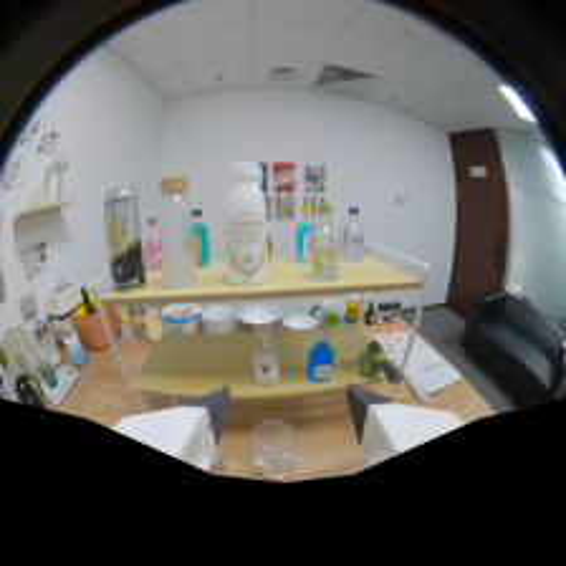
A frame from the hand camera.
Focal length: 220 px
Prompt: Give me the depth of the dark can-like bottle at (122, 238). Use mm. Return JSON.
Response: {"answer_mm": 227}

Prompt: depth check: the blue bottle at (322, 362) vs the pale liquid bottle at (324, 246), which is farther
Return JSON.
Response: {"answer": "blue bottle"}

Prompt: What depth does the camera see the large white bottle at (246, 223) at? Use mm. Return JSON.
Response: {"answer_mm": 242}

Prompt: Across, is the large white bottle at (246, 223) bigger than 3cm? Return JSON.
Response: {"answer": true}

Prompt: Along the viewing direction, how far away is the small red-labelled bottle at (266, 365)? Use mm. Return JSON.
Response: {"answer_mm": 308}

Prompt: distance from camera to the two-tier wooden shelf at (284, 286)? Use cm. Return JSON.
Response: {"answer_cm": 26.4}

